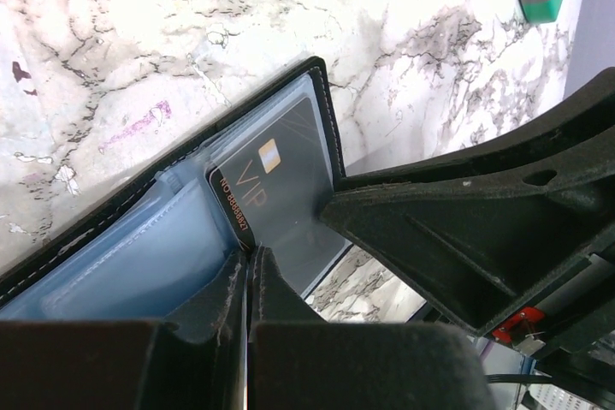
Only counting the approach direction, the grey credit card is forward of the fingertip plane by 2.1 centimetres.
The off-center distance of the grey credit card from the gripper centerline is 0.7 centimetres to the right.
